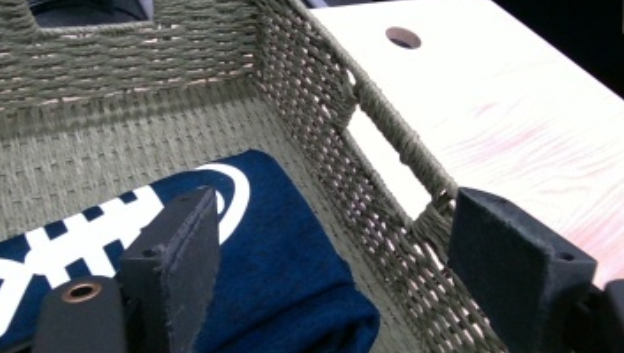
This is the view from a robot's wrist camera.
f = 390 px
How far off is point (103, 179) from whoever took this picture? In centimetres, please. Just the number. -> 28.1
Looking at this photo, what's the depth of point (488, 175)? In centimetres, please. Just the number. -> 38.4
Guess how far point (352, 350) is from the lens. In centimetres, please. Just the number. -> 20.5
Out of point (524, 173) and point (331, 126), which one is the farther away? -> point (524, 173)
Camera-to-point (6, 27) range? In centimetres, please. Just the number. -> 25.7
From where this photo was taken, how far away is point (587, 138)? In centimetres, please. Just the number. -> 46.6
Tell me how far it is between point (524, 173) and point (6, 27). In centimetres, please. Just the number. -> 45.9
